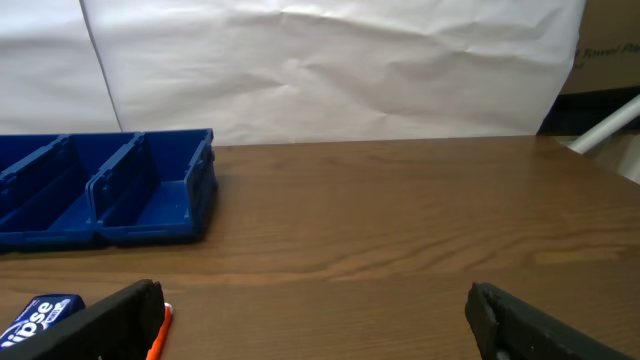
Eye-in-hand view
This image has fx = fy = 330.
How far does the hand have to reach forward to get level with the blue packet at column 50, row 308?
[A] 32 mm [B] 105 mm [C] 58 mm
[B] 105 mm
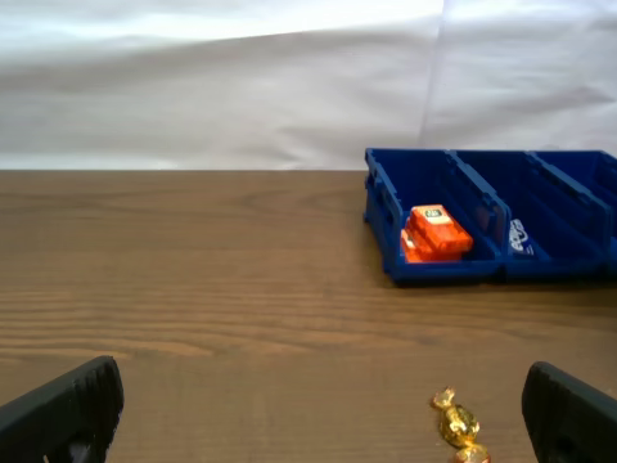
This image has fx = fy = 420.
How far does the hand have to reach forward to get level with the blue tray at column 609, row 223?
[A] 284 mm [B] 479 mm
[A] 284 mm
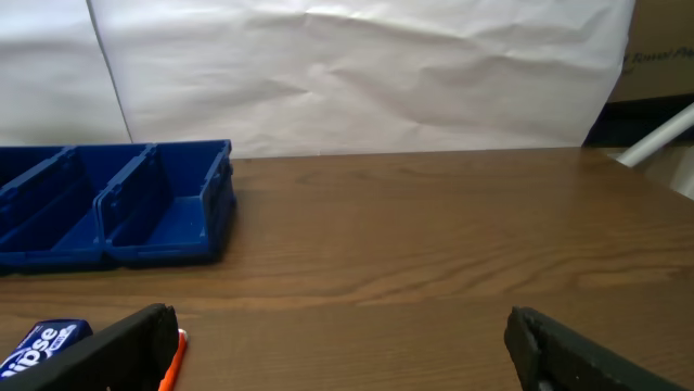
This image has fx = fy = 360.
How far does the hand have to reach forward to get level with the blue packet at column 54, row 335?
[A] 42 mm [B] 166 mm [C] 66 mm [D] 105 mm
[D] 105 mm
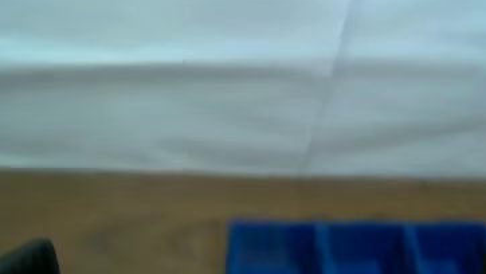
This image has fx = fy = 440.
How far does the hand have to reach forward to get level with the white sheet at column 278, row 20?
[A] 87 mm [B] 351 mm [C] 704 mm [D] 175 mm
[B] 351 mm
